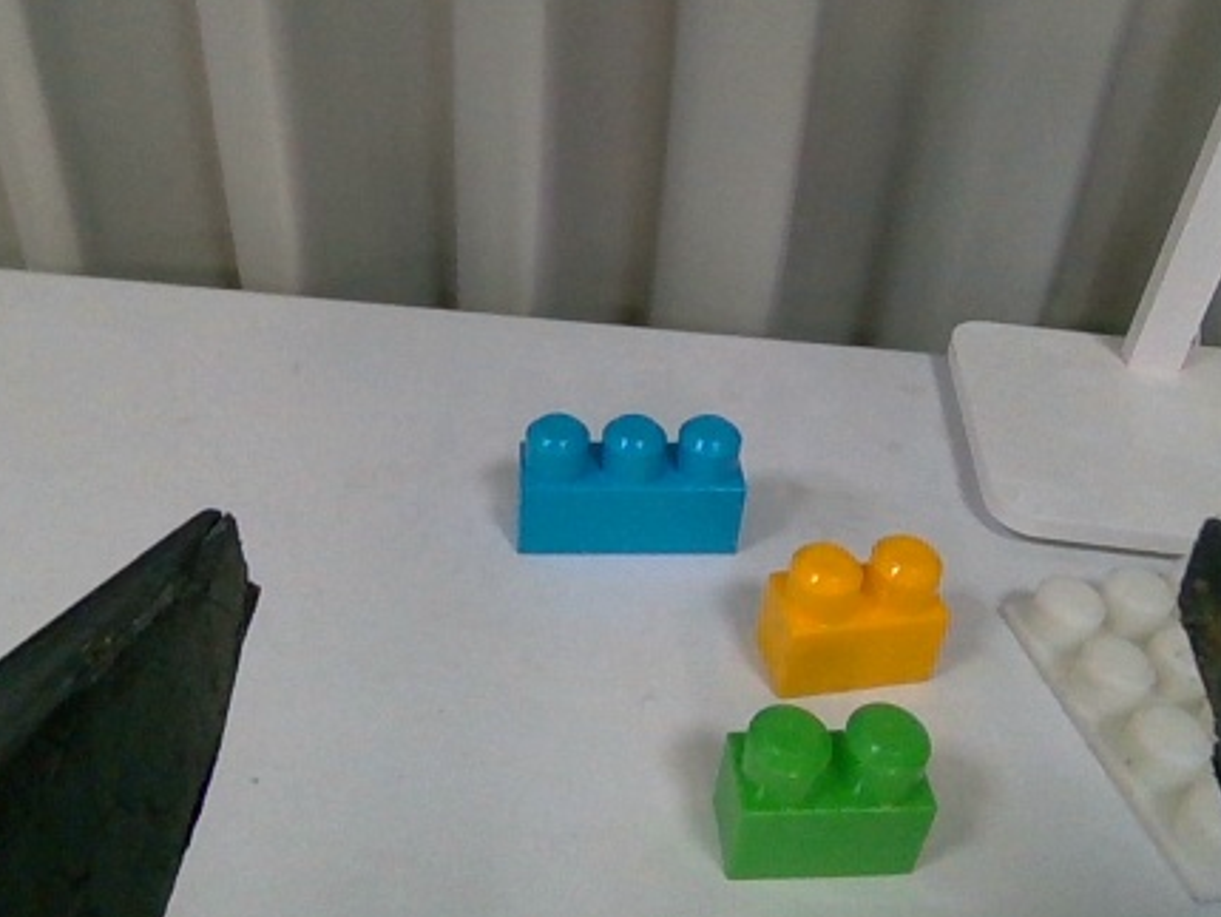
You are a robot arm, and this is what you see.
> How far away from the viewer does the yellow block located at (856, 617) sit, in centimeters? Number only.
42.5
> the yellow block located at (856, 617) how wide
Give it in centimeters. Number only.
7.3
